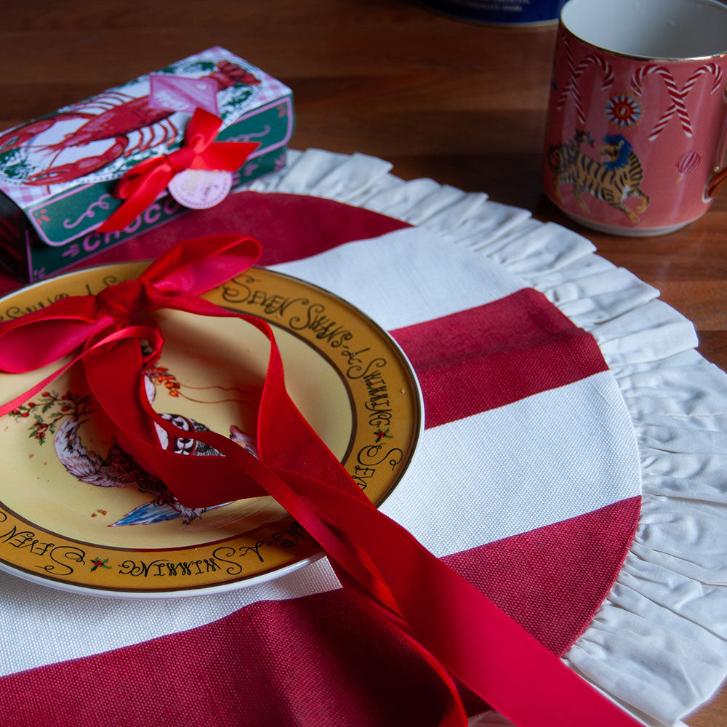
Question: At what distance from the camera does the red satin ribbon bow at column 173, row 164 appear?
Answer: 55.0 cm.

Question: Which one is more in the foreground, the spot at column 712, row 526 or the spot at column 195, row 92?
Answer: Should be the spot at column 712, row 526.

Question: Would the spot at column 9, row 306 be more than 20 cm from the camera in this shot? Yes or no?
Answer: Yes.

